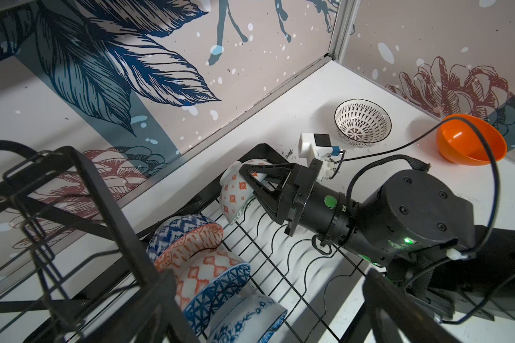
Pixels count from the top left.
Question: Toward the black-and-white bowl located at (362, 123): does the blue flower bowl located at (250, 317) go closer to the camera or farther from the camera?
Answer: farther

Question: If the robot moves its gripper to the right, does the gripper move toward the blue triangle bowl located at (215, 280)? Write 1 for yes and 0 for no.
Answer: 0

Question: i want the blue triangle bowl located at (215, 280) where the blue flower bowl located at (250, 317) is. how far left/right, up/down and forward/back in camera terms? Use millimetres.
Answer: right 39 / down 31 / back 10

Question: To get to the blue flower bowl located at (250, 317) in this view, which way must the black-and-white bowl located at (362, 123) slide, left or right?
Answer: left

